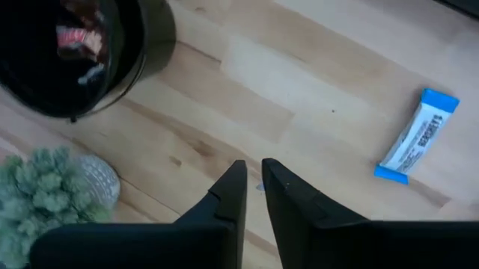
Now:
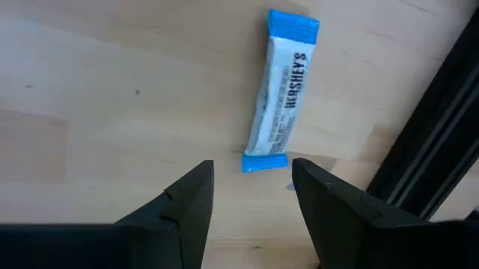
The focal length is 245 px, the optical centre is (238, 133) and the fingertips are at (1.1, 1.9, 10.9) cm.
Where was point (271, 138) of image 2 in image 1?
[400, 160]
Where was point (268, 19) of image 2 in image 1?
[422, 92]
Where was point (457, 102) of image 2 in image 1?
out of view
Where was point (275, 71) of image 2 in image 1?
[417, 121]
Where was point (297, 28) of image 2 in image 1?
[442, 102]
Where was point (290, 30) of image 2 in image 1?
[436, 102]
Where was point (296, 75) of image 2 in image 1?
[431, 127]
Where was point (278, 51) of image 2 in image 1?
[423, 111]
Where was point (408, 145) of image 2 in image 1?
out of view
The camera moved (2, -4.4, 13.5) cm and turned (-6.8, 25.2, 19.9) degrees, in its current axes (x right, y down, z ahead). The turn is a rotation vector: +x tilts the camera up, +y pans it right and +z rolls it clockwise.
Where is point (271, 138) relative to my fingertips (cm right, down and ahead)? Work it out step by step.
Match in image 1: (400, 160)
Lens distortion: small
With the camera's turn undone = (400, 160) rotated by (6.8, -25.2, -19.9) degrees = (271, 98)
Disparity in y = 98 − 138 = -40 px
Pixels from centre = 98 − 133 = -35 px
Depth = (focal length × move down − pixels from centre × move ahead) / disparity = (245 × (-4.4) − (-35) × 13.5) / (-40) = (-1078 − (-472.5)) / (-40) = -605.5 / (-40) = 15.1 cm
Right of the camera = (x − centre x) × depth / focal length = (271 − 238) × 15.1 / 245 = 2.0 cm
Down from the camera = (y − centre y) × depth / focal length = (138 − 133) × 15.1 / 245 = 0.3 cm
From the fingertips = (right, down, depth) − fingertips = (2.0, 0.3, 15.1) − (1.1, 1.9, 10.9) = (0.9, -1.6, 4.2) cm
Between the fingers? no
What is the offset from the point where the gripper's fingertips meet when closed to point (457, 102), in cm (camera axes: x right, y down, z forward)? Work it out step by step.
Match in image 1: out of view, so can't triangulate
Depth ≈ 17.2 cm
Right of the camera ≈ 15.6 cm
Down from the camera ≈ -2.2 cm
From the fingertips = (right, down, depth) − fingertips = (15.6, -2.2, 17.2) − (1.1, 1.9, 10.9) = (14.5, -4.1, 6.3) cm
Between the fingers? no
